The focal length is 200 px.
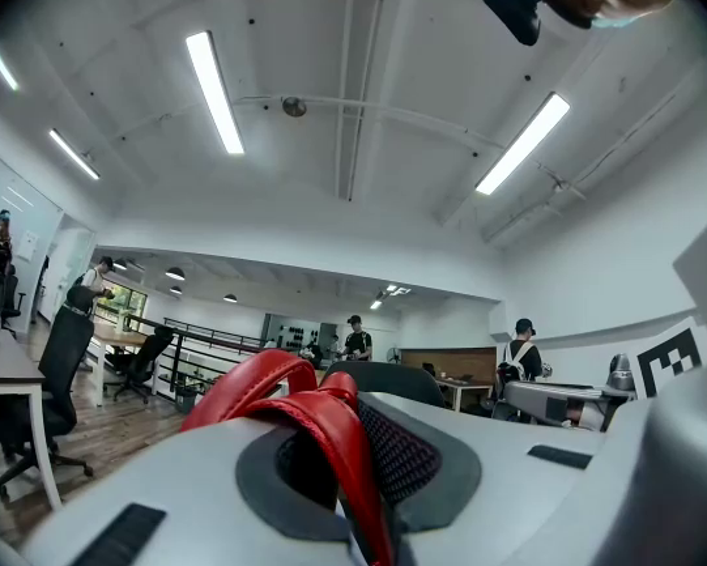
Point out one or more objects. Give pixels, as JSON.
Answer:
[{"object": "red straps", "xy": [332, 437]}]

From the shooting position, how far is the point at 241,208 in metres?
2.845

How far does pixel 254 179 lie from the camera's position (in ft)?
9.891

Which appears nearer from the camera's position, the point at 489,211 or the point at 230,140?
the point at 230,140

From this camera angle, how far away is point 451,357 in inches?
165.23

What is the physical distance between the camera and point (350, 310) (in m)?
4.944

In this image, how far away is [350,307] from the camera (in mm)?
4970

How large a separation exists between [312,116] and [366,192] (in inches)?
53.13

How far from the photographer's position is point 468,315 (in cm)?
393.7

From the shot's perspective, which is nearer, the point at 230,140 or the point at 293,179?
the point at 230,140

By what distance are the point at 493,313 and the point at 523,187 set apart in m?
2.045

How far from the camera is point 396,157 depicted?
2343 millimetres

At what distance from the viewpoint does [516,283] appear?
8.818 ft

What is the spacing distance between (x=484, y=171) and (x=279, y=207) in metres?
2.970

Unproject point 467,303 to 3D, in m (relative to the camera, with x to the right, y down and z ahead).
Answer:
(2.574, 0.452, 4.067)

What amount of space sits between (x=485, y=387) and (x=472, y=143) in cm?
364.1

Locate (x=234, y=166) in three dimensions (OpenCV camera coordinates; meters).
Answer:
(-1.931, -1.918, 2.714)
